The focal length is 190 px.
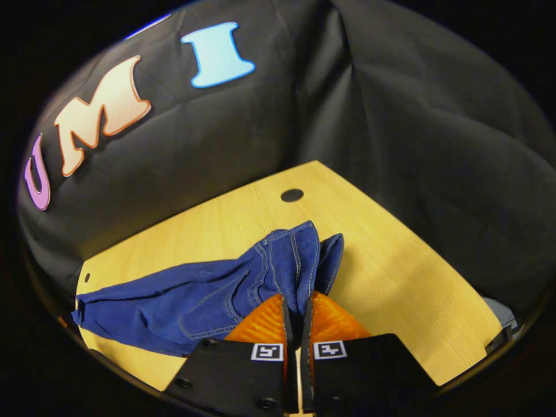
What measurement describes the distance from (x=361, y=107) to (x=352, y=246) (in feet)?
1.616

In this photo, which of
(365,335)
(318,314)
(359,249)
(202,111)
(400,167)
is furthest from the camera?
(400,167)

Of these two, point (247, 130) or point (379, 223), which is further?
point (247, 130)

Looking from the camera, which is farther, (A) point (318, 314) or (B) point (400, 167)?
(B) point (400, 167)

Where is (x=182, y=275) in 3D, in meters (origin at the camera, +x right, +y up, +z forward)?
(-0.166, -0.128, 0.271)

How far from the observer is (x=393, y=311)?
0.171m

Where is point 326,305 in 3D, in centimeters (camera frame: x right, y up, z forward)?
(3.1, -7.3, 10.5)

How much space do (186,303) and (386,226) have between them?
36.2 centimetres

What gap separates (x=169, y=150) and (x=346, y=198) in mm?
437

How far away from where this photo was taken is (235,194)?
0.495 metres

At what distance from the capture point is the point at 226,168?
1.571 feet

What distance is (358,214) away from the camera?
1.084 ft

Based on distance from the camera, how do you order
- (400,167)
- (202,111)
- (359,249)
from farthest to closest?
(400,167), (202,111), (359,249)

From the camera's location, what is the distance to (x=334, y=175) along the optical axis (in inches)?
18.38

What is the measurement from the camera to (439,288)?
0.166 meters

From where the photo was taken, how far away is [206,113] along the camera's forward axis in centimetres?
36.8

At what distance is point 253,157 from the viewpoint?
1.607 ft

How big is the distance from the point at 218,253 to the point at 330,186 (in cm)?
30.2

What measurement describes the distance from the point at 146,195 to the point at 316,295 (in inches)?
19.97

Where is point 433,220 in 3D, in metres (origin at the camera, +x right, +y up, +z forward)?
(0.463, -0.040, 0.416)

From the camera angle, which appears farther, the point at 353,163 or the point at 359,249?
the point at 353,163

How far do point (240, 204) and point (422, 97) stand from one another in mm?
571

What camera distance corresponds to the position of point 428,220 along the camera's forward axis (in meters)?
0.434
